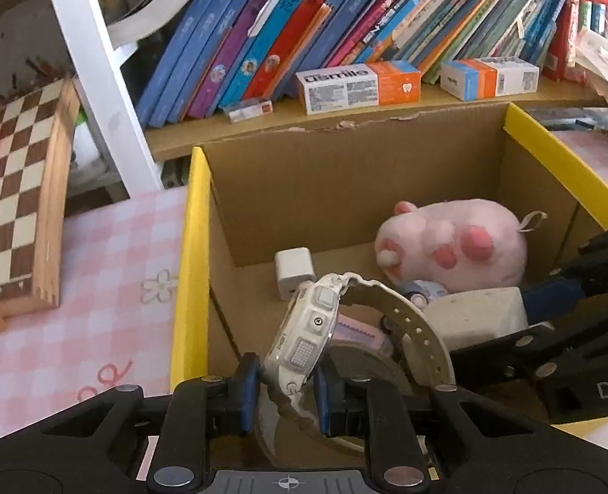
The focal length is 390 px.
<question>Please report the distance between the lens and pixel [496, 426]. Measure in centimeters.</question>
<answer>7.4 cm.</answer>
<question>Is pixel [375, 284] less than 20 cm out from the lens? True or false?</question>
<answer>True.</answer>
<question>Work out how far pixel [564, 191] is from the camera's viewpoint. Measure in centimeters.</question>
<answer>21.7 cm.</answer>
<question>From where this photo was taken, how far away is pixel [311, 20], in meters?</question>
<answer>0.411 m.</answer>
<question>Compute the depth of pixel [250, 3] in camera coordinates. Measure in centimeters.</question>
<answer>39.1 cm.</answer>
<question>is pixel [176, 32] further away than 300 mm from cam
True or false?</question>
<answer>True.</answer>
